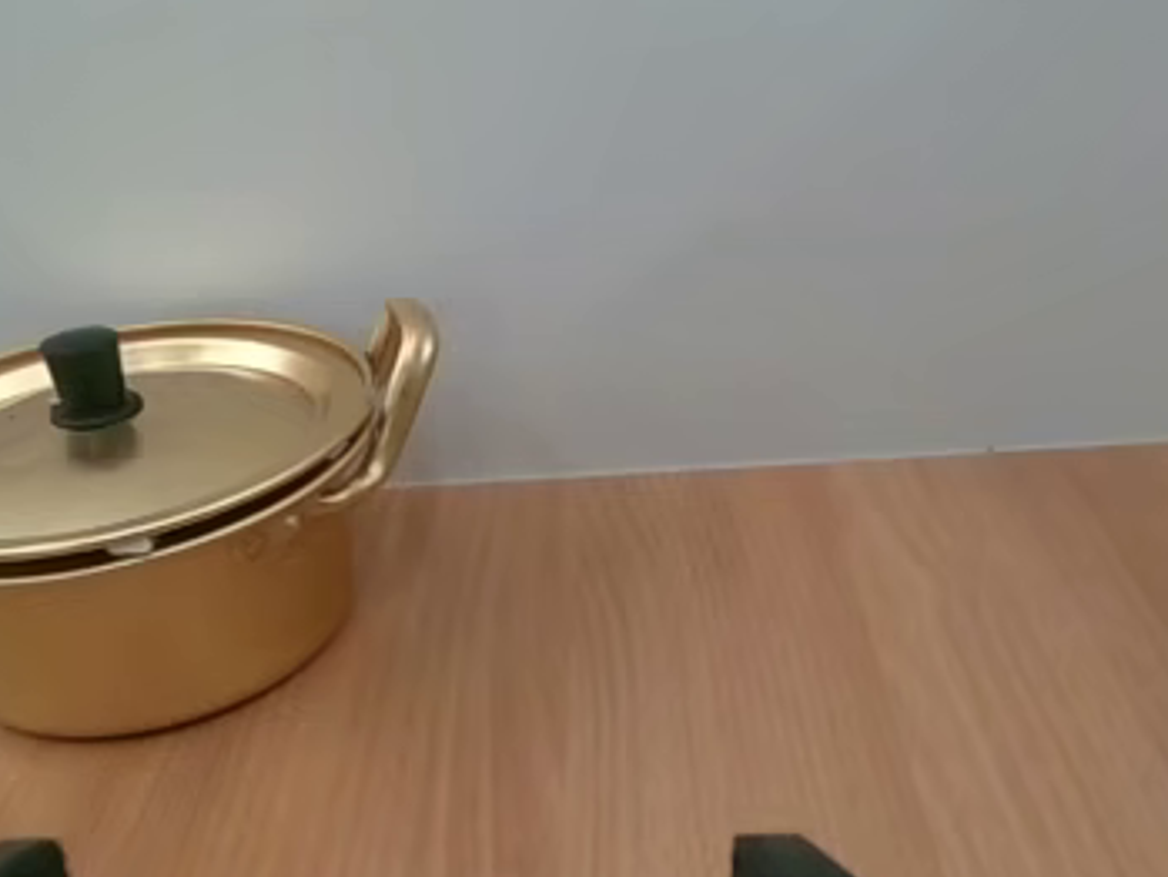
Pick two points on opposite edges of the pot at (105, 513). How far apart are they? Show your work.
Real size ≈ 11.8 cm
Edge pixels: (68, 333), (102, 734)
Apparent size = √((102 - 68)² + (734 - 333)²) = 402 px
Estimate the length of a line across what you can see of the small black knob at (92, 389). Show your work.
Real size ≈ 2.8 cm
Edge pixels: (81, 330), (100, 425)
Apparent size = √((100 - 81)² + (425 - 330)²) = 97 px
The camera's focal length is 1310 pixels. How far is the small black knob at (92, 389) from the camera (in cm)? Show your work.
Distance from the camera = focal length · real size / apparent size = 1310 · 2.8 / 97 = 37.8 cm
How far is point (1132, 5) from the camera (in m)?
0.407
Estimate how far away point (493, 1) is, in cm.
41.7
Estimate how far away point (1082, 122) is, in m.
0.426
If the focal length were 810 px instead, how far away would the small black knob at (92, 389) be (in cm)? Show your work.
Distance from the camera = focal length · real size / apparent size = 810 · 2.8 / 97 = 23.4 cm
